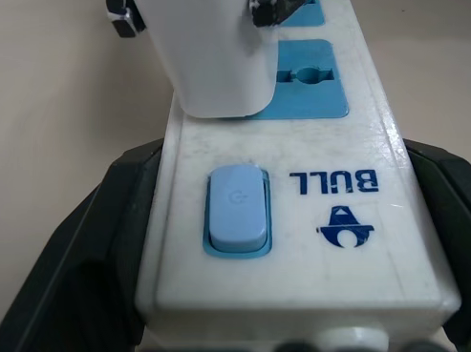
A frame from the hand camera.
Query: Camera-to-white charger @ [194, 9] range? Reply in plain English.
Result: I'd estimate 6.4 cm.
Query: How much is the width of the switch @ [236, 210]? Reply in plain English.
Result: Roughly 1.1 cm.
